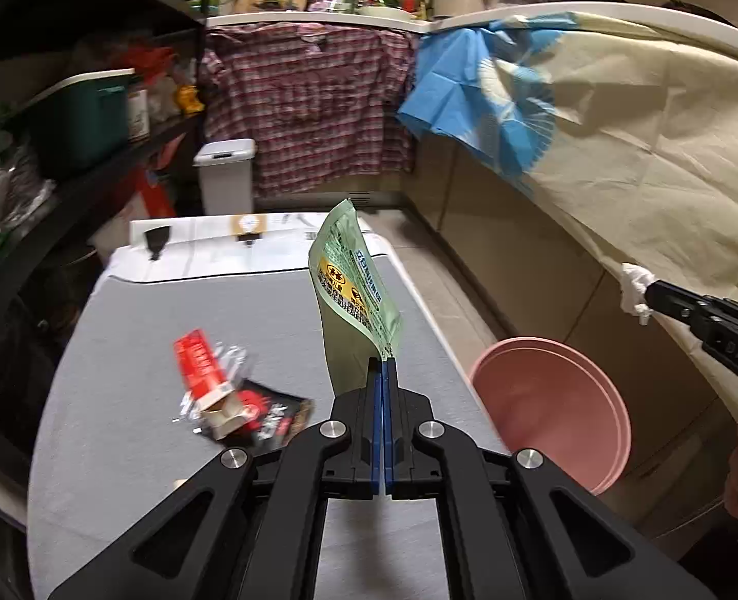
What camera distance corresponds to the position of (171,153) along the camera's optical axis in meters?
0.73

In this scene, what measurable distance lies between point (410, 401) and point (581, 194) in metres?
0.48

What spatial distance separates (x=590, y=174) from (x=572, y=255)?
17.2cm

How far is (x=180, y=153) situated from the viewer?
0.89 meters

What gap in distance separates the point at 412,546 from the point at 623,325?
46.2 cm

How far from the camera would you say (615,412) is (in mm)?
321

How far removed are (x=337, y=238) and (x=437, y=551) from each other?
0.23 m

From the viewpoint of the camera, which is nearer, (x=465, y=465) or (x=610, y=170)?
(x=465, y=465)

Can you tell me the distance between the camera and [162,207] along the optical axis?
28.93 inches

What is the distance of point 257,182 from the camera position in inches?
42.53

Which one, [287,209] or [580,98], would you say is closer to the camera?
[580,98]

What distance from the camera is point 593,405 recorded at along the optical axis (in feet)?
1.20

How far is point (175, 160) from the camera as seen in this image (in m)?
0.89

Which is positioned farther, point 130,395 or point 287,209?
point 287,209

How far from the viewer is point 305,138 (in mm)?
1044

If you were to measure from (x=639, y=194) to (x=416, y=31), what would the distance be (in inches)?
40.92

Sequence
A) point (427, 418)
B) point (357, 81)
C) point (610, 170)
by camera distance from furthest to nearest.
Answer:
point (357, 81)
point (610, 170)
point (427, 418)

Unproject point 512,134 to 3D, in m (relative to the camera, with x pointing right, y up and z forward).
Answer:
(0.281, 0.324, 0.514)

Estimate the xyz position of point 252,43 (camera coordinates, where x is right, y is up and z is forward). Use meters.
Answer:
(-0.413, 0.863, 0.757)

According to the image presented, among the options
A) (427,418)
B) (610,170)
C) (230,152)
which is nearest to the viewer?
(427,418)

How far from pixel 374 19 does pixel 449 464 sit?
4.194 feet

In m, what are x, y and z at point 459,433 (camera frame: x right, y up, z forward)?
(0.024, -0.036, 0.077)

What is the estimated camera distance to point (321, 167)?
44.47 inches
